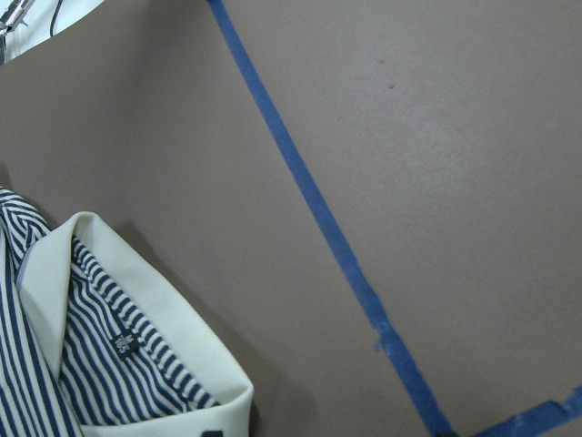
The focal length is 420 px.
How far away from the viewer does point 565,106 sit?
0.225 m

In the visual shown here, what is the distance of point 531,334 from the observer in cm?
18.9

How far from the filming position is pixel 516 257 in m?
0.203

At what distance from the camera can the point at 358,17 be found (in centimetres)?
28.6

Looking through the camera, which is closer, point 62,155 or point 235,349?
point 235,349

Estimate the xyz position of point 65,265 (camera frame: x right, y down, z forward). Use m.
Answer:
(-0.137, 0.029, 0.254)

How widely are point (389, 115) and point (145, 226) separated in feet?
0.548

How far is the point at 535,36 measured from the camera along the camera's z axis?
0.246 m

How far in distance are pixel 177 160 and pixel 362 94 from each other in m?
0.128

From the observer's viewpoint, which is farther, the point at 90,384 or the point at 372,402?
the point at 90,384

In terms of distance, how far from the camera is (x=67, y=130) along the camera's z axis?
32.0 centimetres

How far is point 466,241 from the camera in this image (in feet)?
0.696

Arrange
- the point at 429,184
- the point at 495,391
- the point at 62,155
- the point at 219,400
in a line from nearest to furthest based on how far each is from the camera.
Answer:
the point at 495,391
the point at 219,400
the point at 429,184
the point at 62,155

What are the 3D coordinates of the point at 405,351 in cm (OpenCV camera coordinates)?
(5.4, 6.4, 20.0)

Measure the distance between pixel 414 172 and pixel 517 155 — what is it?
0.175 ft

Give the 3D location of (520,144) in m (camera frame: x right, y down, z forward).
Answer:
(0.122, -0.039, 0.224)

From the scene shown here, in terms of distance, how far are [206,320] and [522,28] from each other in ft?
0.826

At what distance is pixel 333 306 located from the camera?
21.7 cm

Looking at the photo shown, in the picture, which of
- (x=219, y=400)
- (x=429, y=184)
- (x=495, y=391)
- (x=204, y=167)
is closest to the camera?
(x=495, y=391)

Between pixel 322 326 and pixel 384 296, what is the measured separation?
1.37 inches

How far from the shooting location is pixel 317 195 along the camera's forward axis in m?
0.244

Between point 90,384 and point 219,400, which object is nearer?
point 219,400

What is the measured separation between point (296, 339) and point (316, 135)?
12.2 cm
